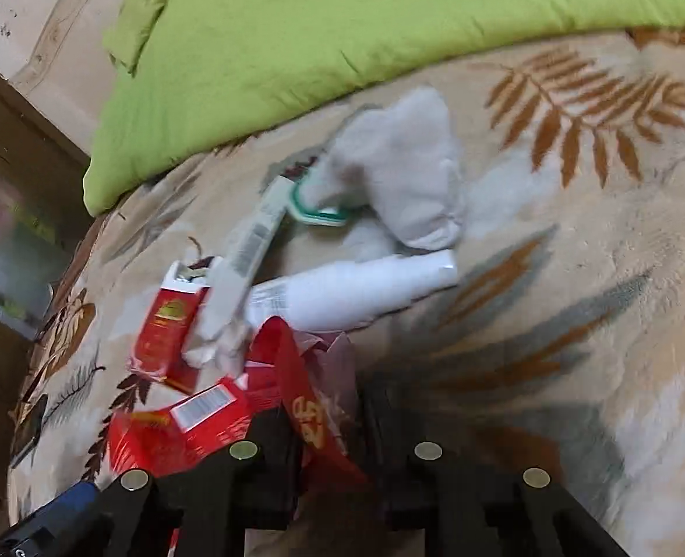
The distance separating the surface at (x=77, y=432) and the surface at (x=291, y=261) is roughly 25.4 cm.
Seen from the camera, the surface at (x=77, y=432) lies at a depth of 23.3 cm.
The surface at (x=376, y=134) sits 12.4 cm from the camera.
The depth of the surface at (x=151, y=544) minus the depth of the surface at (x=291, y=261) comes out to -15.5 cm.
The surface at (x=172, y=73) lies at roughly 36.6 cm from the camera.
